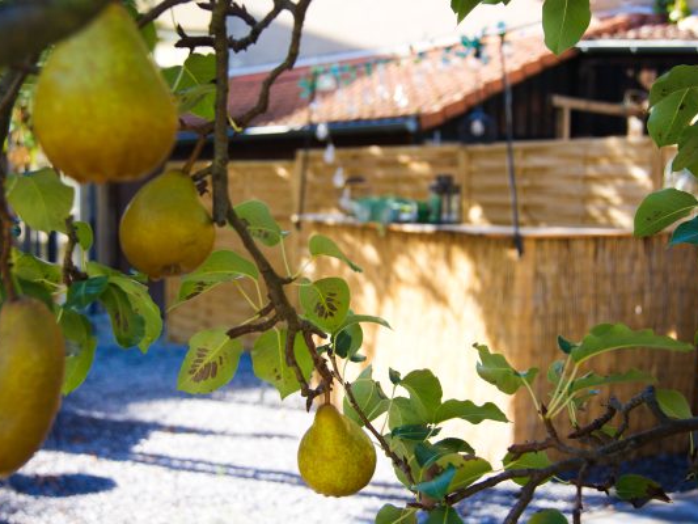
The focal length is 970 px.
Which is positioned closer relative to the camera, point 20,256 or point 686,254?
point 20,256

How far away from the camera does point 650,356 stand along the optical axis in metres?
5.67

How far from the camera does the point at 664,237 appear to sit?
5.75m

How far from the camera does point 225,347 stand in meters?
1.08

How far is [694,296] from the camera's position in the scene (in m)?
5.77

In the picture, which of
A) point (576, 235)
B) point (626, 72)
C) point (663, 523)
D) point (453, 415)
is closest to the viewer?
point (453, 415)

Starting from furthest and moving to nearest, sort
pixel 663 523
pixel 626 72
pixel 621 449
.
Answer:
1. pixel 626 72
2. pixel 663 523
3. pixel 621 449

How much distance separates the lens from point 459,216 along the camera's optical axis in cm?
707

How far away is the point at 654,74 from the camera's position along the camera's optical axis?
10765mm

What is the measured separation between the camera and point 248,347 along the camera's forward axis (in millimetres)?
9614

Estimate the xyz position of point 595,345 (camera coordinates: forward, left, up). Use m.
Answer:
(1.07, -0.27, -0.09)

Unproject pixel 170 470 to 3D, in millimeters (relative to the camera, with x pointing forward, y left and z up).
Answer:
(5759, 1057, -1240)

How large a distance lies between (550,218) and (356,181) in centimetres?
179

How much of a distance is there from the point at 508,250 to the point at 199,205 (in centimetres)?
455

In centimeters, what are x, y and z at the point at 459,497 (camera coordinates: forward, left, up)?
(96, -11, -23)

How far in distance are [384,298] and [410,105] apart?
3.64 meters

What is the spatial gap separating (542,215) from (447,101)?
2.39 m

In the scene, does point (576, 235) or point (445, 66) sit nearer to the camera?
point (576, 235)

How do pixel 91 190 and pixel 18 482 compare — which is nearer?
pixel 18 482

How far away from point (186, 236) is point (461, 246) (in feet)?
16.1

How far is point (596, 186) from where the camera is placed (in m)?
6.97

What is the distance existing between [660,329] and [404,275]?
5.12 feet

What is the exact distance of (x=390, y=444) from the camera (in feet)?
4.14
